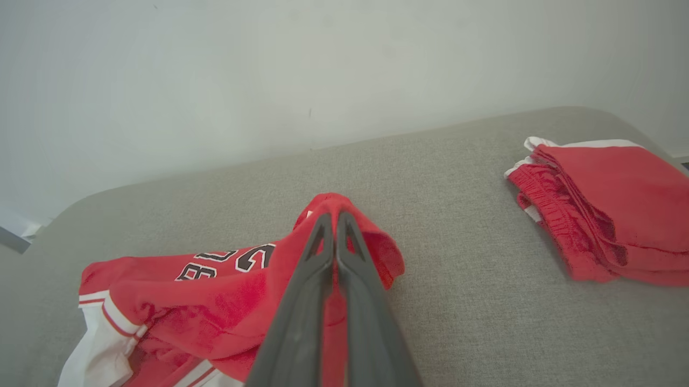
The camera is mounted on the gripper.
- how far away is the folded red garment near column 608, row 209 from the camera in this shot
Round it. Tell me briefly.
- Close to 20 cm.
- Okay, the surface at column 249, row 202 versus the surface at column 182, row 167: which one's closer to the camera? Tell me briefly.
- Looks like the surface at column 249, row 202.
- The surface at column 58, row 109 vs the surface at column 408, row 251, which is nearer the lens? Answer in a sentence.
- The surface at column 408, row 251 is closest.
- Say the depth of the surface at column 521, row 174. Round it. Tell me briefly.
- Maybe 26 cm.
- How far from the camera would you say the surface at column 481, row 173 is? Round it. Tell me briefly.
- 31 cm, roughly.
